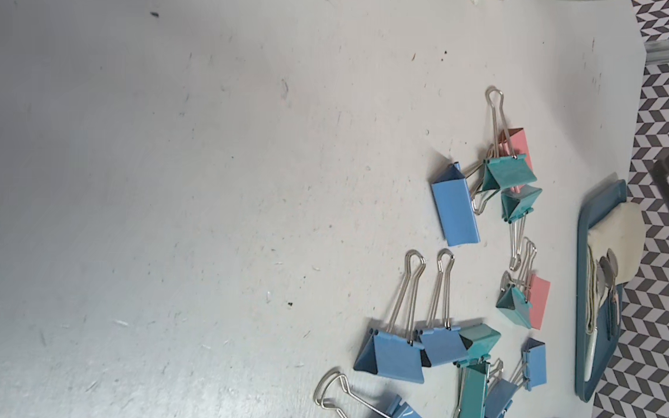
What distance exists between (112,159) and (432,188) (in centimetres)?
19.1

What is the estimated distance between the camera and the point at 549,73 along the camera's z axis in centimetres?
40.4

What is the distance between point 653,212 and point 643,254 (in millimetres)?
79

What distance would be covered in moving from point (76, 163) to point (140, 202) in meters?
0.023

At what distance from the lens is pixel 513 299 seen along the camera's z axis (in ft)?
1.191

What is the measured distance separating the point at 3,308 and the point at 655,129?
94.3cm

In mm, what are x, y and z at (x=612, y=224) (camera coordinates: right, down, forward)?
(442, 22, 563)

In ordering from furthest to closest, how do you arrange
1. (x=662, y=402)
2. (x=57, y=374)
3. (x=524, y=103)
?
(x=662, y=402) > (x=524, y=103) > (x=57, y=374)

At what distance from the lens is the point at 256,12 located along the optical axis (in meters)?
0.187

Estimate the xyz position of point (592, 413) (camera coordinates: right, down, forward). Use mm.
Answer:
(465, 347, 648)

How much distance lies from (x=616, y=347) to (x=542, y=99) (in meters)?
0.546

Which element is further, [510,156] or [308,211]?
[510,156]

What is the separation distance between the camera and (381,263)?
0.256 metres

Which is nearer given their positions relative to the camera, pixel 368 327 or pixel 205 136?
pixel 205 136

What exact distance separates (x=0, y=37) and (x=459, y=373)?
338 mm

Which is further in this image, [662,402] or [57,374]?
[662,402]

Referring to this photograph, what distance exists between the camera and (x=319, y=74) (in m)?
0.212

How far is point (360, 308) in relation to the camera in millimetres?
247

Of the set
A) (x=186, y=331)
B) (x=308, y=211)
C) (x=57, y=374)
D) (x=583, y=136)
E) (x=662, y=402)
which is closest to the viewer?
(x=57, y=374)

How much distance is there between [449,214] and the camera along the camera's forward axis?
0.282 meters

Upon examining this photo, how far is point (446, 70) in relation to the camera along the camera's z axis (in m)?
0.282

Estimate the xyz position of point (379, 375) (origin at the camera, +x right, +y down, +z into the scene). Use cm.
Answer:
(3.0, 9.8, 24.6)

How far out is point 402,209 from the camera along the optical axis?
0.867 feet
